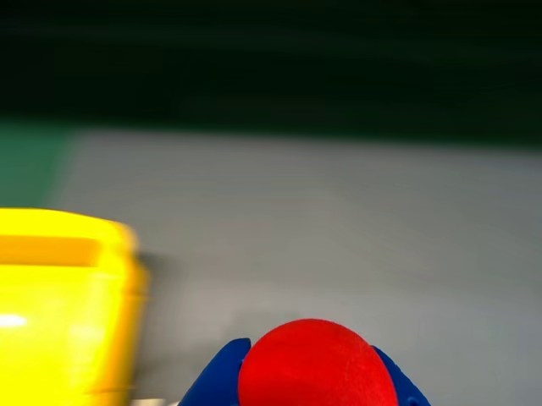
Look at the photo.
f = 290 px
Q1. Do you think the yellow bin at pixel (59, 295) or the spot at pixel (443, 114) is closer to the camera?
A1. the yellow bin at pixel (59, 295)

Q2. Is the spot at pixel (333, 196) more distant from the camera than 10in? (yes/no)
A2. no

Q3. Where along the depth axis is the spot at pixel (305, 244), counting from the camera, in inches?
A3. about 7.8in

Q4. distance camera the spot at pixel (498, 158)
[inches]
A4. about 9.0in

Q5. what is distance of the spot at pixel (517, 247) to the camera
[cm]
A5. about 20.4cm

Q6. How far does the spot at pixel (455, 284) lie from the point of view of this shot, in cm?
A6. about 19.3cm

